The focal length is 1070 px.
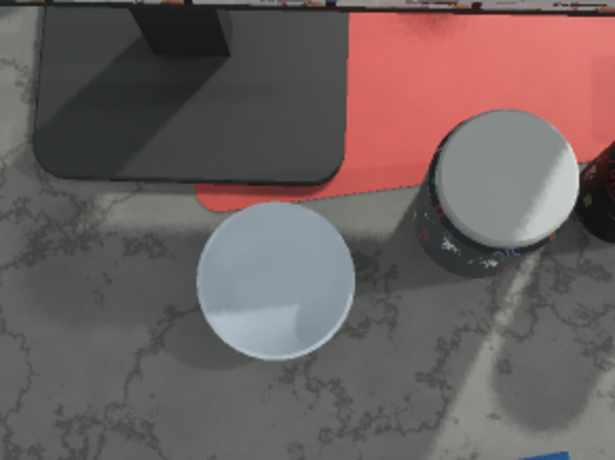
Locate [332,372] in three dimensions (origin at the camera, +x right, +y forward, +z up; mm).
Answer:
(17, 724, -95)

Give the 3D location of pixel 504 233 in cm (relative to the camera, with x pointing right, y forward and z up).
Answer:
(10.6, 58.6, -0.1)

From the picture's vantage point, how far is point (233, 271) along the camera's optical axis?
73.1 cm

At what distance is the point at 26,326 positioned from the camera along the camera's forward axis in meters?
0.73

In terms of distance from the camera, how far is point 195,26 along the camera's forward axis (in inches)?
26.98

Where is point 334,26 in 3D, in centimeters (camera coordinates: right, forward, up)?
(1.9, 74.8, 14.4)

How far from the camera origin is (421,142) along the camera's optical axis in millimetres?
745

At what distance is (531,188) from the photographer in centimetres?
58.9

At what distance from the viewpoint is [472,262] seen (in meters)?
0.65

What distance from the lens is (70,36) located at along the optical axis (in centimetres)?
75.3

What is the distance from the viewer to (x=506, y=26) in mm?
755

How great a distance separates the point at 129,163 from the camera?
0.74 metres
